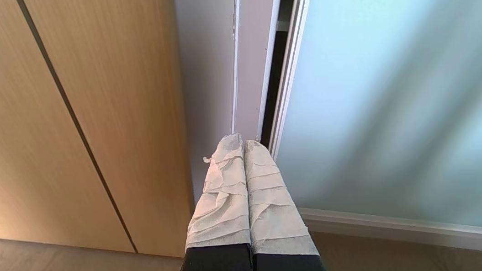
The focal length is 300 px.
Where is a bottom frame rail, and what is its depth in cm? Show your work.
Position in the image: (398, 225)
Edges: (400, 241), (402, 219)
Apparent span = sqrt((402 - 400)**2 + (241 - 219)**2) = 22 px
Physical span ~ 6.0 cm
Distance = focal length * physical span / apparent span = 300 * 6.0 / 22 = 81.8 cm
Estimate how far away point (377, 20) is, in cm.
42.7
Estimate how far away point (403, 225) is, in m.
0.785
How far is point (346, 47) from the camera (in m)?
0.462
